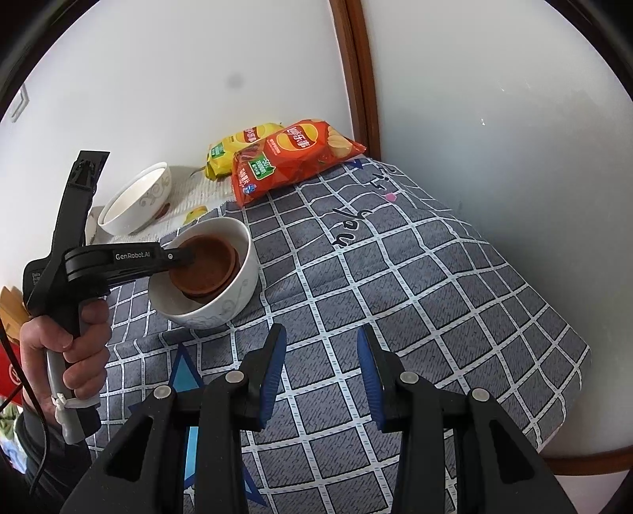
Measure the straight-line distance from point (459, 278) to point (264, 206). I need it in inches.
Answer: Looks like 11 in.
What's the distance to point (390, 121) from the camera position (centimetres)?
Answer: Around 45 cm.
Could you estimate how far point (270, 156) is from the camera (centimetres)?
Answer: Point (270, 156) sits about 33 cm away.
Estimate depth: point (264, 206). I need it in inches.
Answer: Depth: 13 in.
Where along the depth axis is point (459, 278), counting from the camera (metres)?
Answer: The depth is 0.20 m.
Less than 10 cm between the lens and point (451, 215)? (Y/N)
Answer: N
